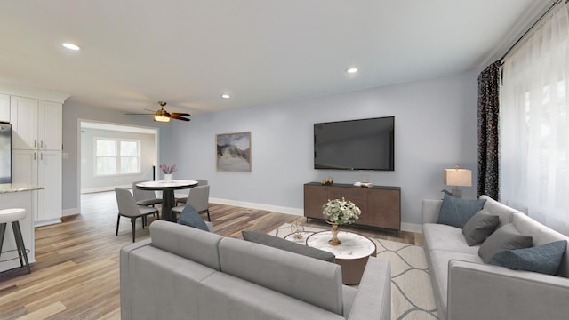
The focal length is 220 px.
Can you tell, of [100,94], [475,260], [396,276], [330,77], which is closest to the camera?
[475,260]

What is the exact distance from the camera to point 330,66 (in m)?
3.13

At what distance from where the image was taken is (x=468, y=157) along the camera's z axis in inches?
137

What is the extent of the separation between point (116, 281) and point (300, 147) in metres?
3.63

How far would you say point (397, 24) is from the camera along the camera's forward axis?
2.14 m

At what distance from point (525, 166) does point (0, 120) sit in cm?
759

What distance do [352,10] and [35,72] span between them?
4435 millimetres

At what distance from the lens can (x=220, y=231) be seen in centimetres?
383

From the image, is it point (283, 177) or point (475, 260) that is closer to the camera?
point (475, 260)

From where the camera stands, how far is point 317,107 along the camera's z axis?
4672mm

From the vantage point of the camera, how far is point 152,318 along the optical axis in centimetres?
144

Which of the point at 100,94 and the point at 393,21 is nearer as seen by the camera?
the point at 393,21

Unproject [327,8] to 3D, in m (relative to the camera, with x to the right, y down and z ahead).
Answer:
(0.37, -1.29, 1.90)

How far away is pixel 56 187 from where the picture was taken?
4.46 m

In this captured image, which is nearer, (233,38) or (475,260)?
(475,260)

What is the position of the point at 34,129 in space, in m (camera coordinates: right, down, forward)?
(-4.69, -0.57, 4.20)

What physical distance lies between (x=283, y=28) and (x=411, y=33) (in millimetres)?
1310

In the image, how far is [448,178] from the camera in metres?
3.11

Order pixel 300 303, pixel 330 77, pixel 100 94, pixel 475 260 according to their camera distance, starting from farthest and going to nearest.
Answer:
pixel 100 94 > pixel 330 77 > pixel 475 260 > pixel 300 303

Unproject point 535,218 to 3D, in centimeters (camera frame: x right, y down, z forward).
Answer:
(244, 57, 218)

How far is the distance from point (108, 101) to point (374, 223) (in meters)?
5.94

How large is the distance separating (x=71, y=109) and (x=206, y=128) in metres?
2.85

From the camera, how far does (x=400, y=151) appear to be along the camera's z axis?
3.92 meters
